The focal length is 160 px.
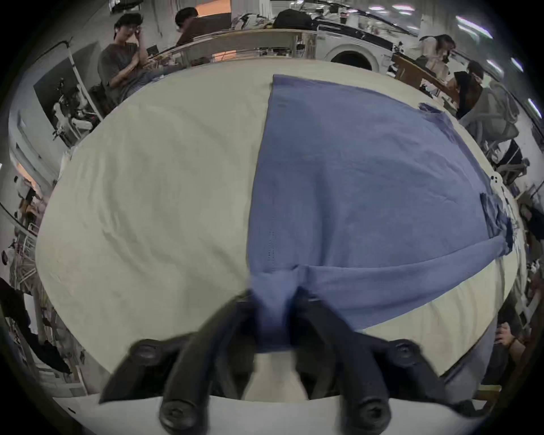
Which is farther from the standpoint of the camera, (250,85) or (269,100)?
(250,85)

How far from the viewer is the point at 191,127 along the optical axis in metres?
0.20

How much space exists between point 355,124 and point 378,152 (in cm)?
6.3

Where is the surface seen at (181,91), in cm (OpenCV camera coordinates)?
(-24.1, -33.7, 29.5)

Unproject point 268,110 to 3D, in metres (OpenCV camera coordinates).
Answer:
(-0.006, -0.161, 0.207)

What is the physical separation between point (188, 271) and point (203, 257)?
2.2cm

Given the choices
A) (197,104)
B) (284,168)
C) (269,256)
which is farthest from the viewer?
(197,104)

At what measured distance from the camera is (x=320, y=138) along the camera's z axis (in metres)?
0.18

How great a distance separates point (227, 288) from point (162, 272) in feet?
0.24

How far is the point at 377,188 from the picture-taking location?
0.15 meters

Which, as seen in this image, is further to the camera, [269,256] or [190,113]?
[190,113]

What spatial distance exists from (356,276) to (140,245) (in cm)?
22.0

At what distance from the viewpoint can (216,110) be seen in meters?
0.21

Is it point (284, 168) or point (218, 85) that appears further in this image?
point (218, 85)

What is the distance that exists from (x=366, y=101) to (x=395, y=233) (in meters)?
0.29

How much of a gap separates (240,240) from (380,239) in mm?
136

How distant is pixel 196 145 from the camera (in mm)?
177

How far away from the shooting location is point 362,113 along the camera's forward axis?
214 mm

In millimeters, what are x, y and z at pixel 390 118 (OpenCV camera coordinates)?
(227, -193, 217)

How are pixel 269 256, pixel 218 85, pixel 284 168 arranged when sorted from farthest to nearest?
pixel 218 85 → pixel 284 168 → pixel 269 256

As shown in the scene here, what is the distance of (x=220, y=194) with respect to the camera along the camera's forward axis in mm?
151

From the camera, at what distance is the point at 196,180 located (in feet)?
0.51

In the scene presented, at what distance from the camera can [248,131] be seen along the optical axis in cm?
18.5
